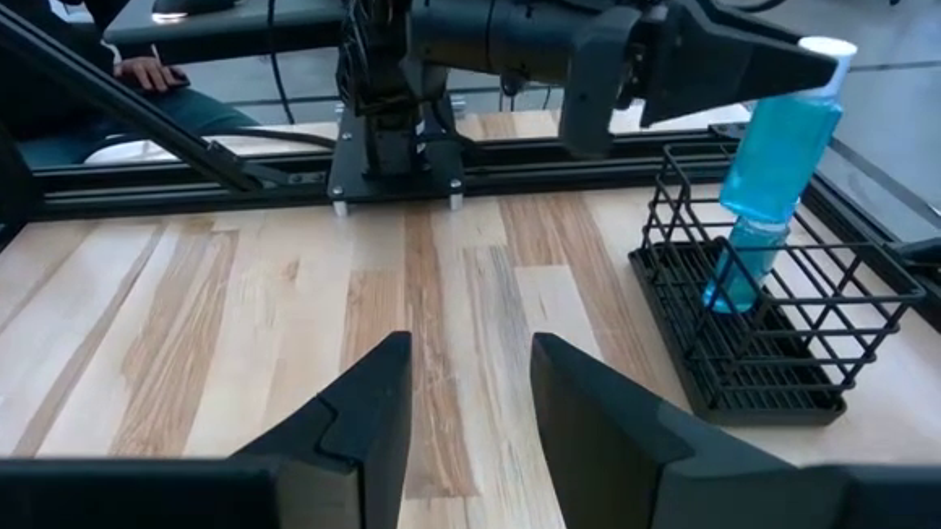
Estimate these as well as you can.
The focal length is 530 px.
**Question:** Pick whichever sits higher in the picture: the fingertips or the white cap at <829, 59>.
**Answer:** the white cap at <829, 59>

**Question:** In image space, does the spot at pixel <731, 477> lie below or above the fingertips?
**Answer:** below

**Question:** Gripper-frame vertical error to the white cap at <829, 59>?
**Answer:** 5.9 cm up

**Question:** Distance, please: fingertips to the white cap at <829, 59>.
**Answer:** ~23.1 cm

